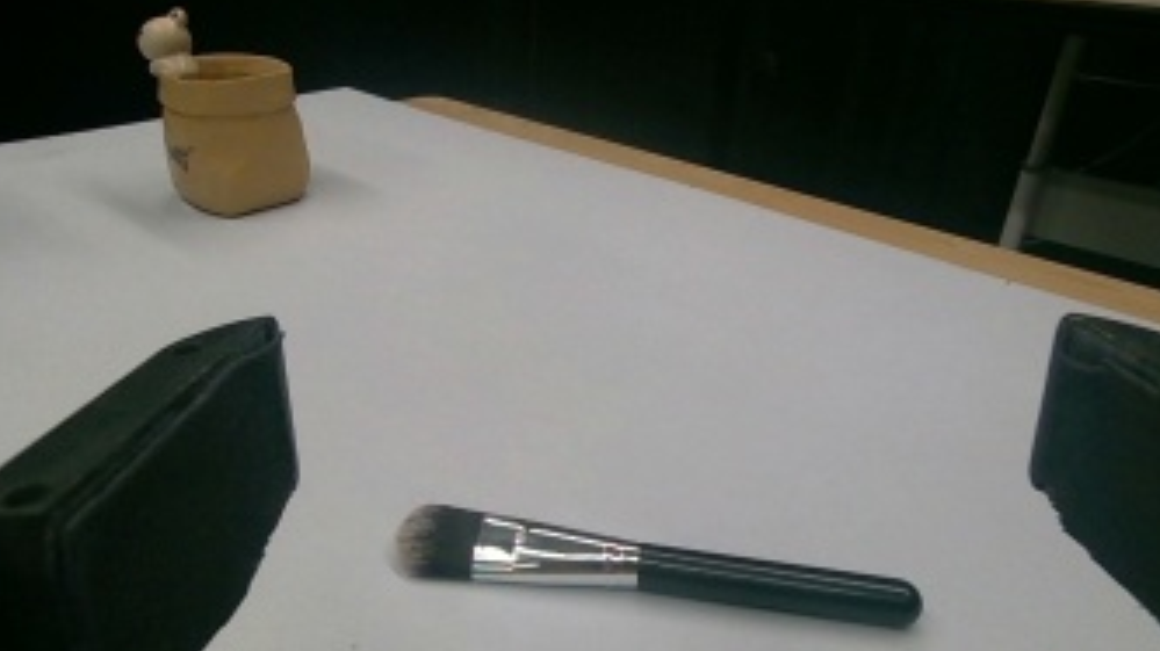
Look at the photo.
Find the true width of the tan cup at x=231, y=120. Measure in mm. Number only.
73
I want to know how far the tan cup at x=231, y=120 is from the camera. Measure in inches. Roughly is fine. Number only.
16
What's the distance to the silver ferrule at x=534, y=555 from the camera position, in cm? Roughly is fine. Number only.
21
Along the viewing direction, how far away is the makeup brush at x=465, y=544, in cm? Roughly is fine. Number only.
21
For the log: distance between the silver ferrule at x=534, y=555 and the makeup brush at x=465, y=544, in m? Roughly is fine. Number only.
0.02
